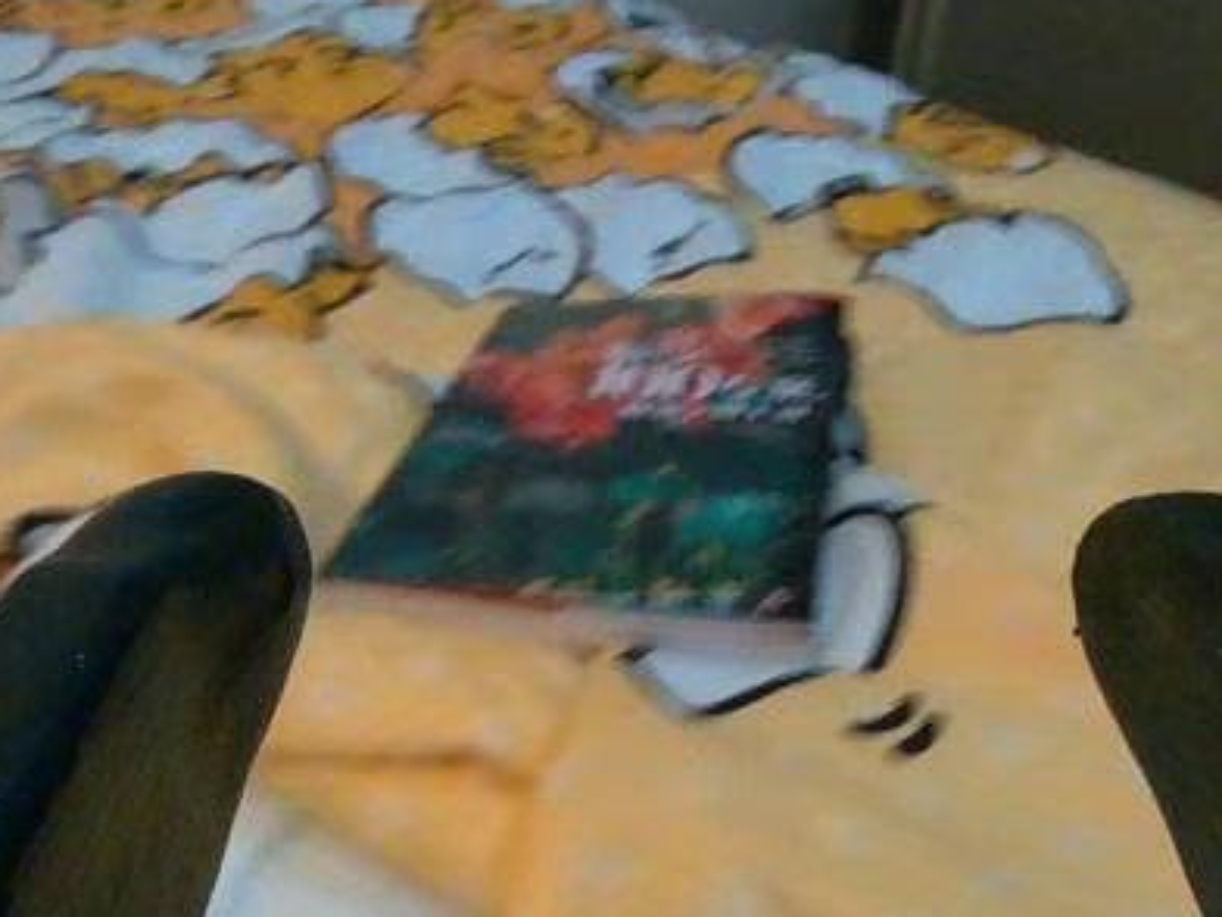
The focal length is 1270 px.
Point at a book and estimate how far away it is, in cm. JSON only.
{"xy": [631, 450], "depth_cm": 41.2}
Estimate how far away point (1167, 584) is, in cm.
9.1
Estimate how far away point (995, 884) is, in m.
0.259
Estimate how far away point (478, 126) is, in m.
0.756
